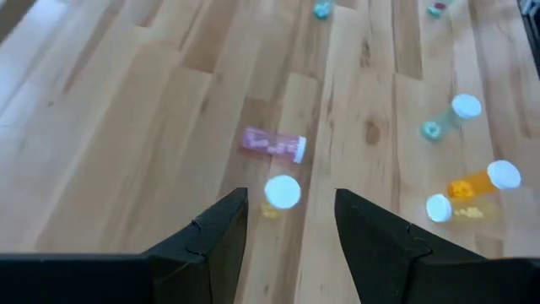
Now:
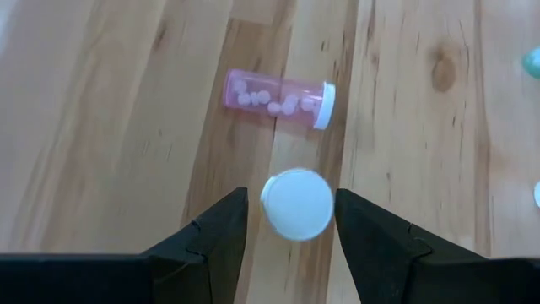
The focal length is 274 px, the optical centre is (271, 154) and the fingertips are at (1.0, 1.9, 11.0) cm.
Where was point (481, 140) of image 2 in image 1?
[395, 174]
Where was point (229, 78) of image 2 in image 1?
[245, 131]
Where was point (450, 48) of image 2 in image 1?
[377, 120]
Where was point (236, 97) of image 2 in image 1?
[249, 142]
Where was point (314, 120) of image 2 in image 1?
[294, 157]
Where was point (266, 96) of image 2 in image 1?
[266, 142]
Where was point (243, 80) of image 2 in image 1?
[253, 133]
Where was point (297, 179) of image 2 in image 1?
[284, 181]
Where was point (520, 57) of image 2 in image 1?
[418, 127]
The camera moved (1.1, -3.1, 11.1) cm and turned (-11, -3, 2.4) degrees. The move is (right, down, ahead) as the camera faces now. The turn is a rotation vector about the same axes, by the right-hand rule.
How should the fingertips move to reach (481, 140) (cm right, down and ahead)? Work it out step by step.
In image 1: (395, 174)
Lens distortion: small
Without the rotation = (395, 174) rotated by (11, 3, -2.4) degrees = (413, 115)
Disparity in x = 413 - 481 = -68 px
Pixels from centre = 413 - 271 = 142 px
Depth = (focal length × move right - pixels from centre × move ahead) / disparity = (274 × 1.1 - 142 × 11.1) / (-68) = (301.4 - 1576.2) / (-68) = -1274.8 / (-68) = 18.7 cm
Right of the camera ≈ 14.5 cm
Down from the camera ≈ -1.0 cm
From the fingertips = (right, down, depth) - fingertips = (14.5, -1.0, 18.7) - (1.0, 1.9, 11.0) = (13.5, -2.9, 7.7) cm
Is that point where the fingertips would close? no
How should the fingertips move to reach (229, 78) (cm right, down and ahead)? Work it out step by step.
In image 1: (245, 131)
Lens distortion: small
Without the rotation = (245, 131) rotated by (11, 3, -2.4) degrees = (257, 78)
Disparity in x = 257 - 229 = 28 px
Pixels from centre = 257 - 271 = -14 px
Depth = (focal length × move right - pixels from centre × move ahead) / disparity = (274 × 1.1 - (-14) × 11.1) / 28 = (301.4 - (-155.4)) / 28 = 456.8 / 28 = 16.3 cm
Right of the camera = (x - centre x) × depth / focal length = (229 - 271) × 16.3 / 274 = -2.5 cm
Down from the camera = (y - centre y) × depth / focal length = (78 - 154) × 16.3 / 274 = -4.5 cm
From the fingertips = (right, down, depth) - fingertips = (-2.5, -4.5, 16.3) - (1.0, 1.9, 11.0) = (-3.5, -6.4, 5.3) cm
Is that point where the fingertips would close? no
